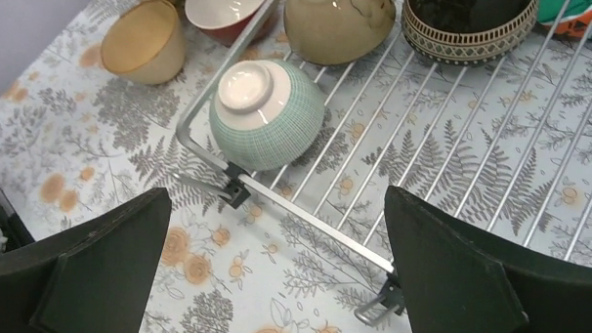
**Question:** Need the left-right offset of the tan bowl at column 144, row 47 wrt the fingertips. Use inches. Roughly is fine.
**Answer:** left: 7 inches

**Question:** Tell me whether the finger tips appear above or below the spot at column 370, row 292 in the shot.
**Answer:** above

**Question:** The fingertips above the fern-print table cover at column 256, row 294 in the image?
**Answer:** yes

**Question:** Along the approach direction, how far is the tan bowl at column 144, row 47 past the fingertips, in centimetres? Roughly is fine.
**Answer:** about 33 centimetres

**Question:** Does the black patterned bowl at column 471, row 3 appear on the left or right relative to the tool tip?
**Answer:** right

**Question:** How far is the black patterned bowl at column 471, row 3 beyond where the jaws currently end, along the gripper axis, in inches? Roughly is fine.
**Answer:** about 8 inches

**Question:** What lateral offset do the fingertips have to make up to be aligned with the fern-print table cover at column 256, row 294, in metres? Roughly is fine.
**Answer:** left: 0.02 metres

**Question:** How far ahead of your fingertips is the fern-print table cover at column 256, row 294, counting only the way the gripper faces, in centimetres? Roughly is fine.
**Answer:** about 4 centimetres

